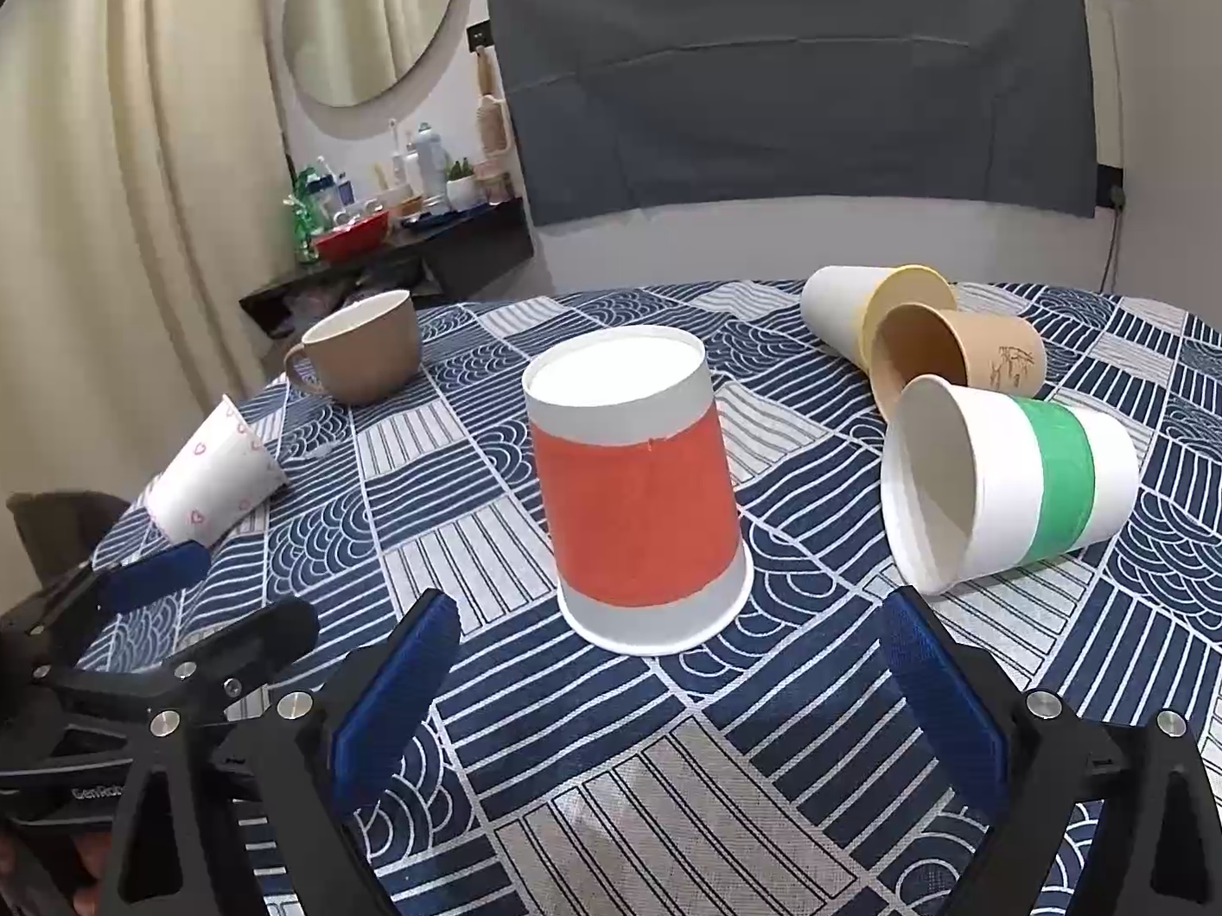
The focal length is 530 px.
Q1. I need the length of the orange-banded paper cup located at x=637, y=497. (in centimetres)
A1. around 10.9 cm

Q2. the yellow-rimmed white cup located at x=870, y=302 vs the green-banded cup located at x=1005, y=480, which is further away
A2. the yellow-rimmed white cup

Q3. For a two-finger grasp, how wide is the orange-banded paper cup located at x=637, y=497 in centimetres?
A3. around 5.7 cm

